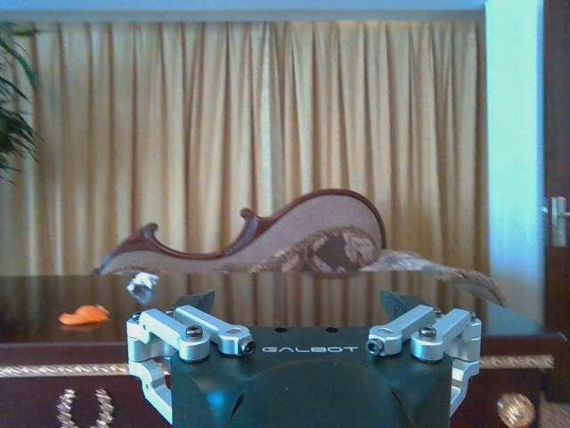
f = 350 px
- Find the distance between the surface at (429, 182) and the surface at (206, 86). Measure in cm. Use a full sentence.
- The distance separating the surface at (429, 182) and the surface at (206, 86) is roughly 180.6 cm.
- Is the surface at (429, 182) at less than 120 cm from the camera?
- No
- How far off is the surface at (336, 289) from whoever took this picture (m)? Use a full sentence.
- From the viewpoint of this photo, the surface at (336, 289) is 0.658 m away.
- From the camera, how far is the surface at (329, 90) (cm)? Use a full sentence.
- Measured from the camera, the surface at (329, 90) is 260.2 cm away.
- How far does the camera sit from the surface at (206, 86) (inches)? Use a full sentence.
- From the viewpoint of this photo, the surface at (206, 86) is 100.8 in away.
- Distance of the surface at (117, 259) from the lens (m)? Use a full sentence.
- The camera is separated from the surface at (117, 259) by 1.982 m.
